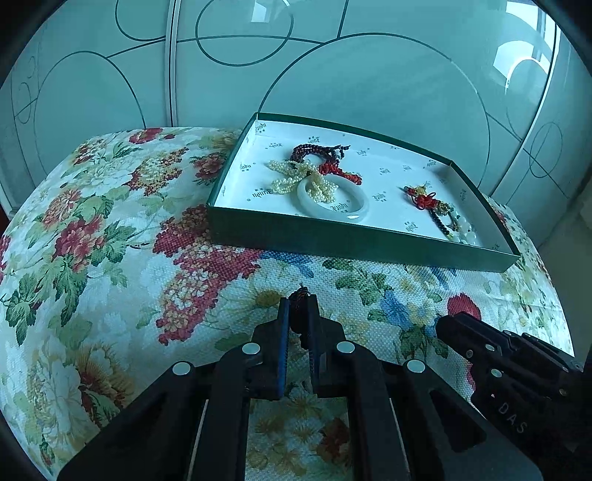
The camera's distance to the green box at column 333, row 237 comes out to fifteen centimetres.
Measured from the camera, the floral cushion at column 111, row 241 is fourteen centimetres away.
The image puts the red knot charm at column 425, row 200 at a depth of twenty-three centimetres.
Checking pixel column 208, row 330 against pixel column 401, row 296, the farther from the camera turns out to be pixel column 401, row 296.
